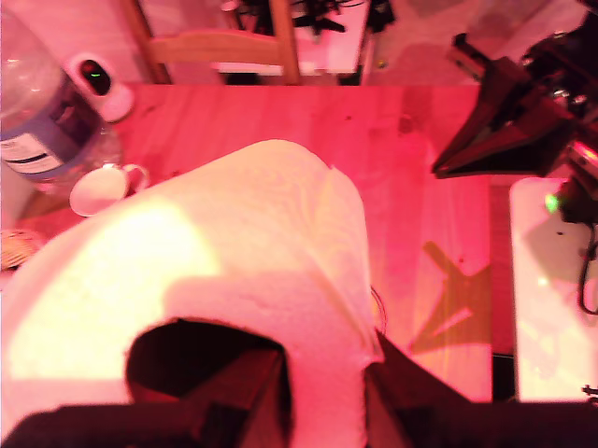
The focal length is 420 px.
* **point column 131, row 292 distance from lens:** 0.090 m
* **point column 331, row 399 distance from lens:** 0.100 m
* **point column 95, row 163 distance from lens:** 0.666 m
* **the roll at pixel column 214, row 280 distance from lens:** 0.090 m
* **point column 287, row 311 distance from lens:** 0.093 m
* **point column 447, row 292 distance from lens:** 0.528 m
